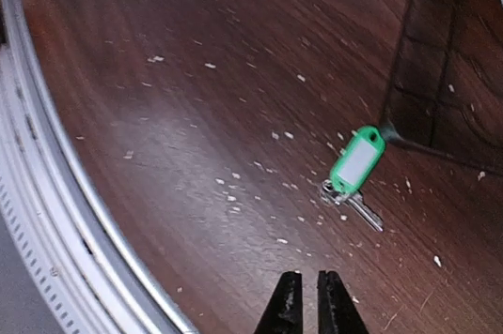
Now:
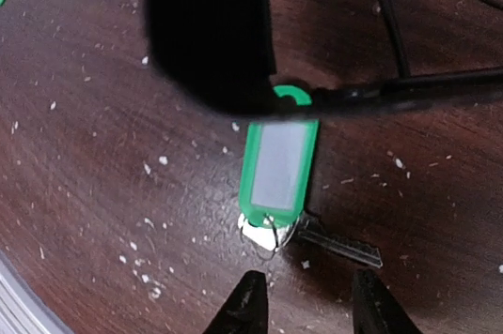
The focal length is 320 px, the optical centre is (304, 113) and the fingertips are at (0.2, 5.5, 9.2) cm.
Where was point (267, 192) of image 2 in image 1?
[347, 173]
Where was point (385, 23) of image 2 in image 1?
[432, 122]
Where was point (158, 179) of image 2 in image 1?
[279, 144]
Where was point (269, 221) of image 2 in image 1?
[340, 187]
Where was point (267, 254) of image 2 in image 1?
[328, 205]
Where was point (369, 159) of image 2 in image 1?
[396, 176]
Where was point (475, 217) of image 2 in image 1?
[432, 225]
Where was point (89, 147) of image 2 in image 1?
[233, 105]
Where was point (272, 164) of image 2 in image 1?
[356, 161]
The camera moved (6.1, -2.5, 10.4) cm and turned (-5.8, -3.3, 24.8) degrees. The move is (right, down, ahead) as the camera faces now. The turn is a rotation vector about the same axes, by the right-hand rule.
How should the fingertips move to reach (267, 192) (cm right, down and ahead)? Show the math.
In image 1: (347, 173)
Lens distortion: small
With the camera's turn undone = (347, 173) rotated by (5.8, 3.3, -24.8) degrees = (379, 114)
Disparity in x = 379 − 267 = 112 px
Pixels from centre = 379 − 304 = 75 px
Depth = (focal length × move right − pixels from centre × move ahead) ÷ disparity = (320 × 6.1 − 75 × 10.4) ÷ 112 = (1952 − 780) ÷ 112 = 1172 ÷ 112 = 10.5 cm
Right of the camera = (x − centre x) × depth ÷ focal length = (267 − 304) × 10.5 ÷ 320 = -1.2 cm
Down from the camera = (y − centre y) × depth ÷ focal length = (192 − 113) × 10.5 ÷ 320 = 2.6 cm
Offset = (right, down, depth) − fingertips = (-1.2, 2.6, 10.5) − (0.2, 5.5, 9.2) = (-1.4, -2.9, 1.3) cm
Would closing now pinch that exact spot? no
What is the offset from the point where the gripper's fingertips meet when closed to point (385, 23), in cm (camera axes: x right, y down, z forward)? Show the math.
In image 1: (432, 122)
Lens distortion: too large to triangulate
Depth by eye ≈ 10.0 cm
Right of the camera ≈ 2.7 cm
Down from the camera ≈ -3.0 cm
Offset = (right, down, depth) − fingertips = (2.7, -3.0, 10.0) − (0.2, 5.5, 9.2) = (2.5, -8.5, 0.8) cm
Would closing now pinch that exact spot? no
